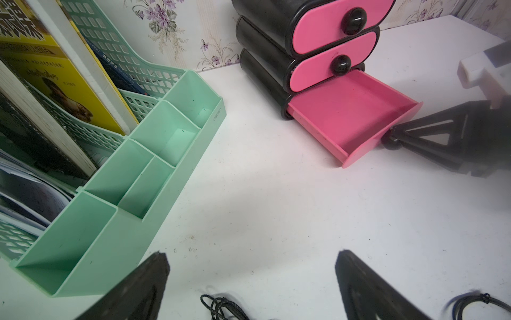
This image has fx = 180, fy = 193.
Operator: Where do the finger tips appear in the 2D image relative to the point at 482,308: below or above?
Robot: above
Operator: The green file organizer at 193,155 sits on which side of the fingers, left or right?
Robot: left
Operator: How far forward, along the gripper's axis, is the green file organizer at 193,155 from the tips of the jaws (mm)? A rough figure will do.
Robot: approximately 216 mm
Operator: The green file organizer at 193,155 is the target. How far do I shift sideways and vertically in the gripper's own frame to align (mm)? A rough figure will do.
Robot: left by 101 mm; down by 48 mm
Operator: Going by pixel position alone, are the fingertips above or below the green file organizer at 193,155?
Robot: below
